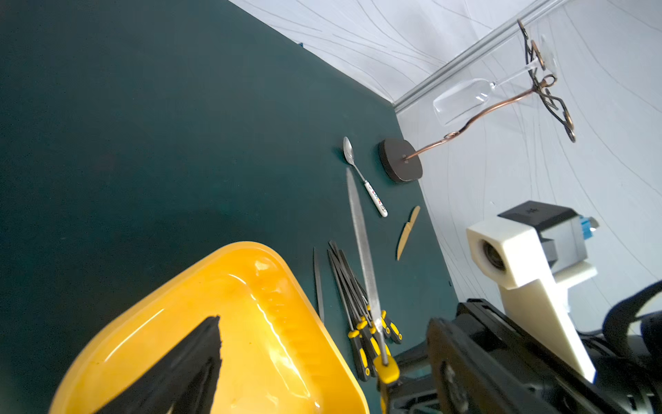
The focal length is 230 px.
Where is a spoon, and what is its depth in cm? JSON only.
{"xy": [348, 150], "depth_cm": 47.1}
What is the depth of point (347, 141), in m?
0.478
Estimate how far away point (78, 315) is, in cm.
16.6
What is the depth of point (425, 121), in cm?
72.1
